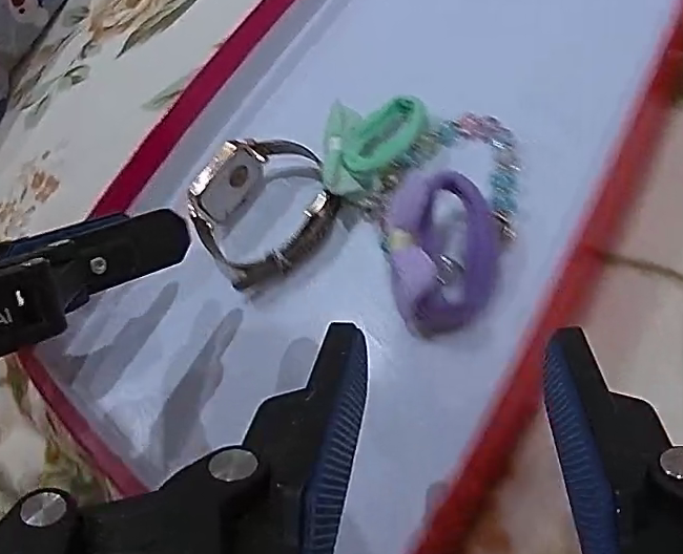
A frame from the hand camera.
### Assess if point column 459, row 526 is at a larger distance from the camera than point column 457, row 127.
no

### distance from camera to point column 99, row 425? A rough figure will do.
10 inches

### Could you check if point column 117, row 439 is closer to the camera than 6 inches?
no

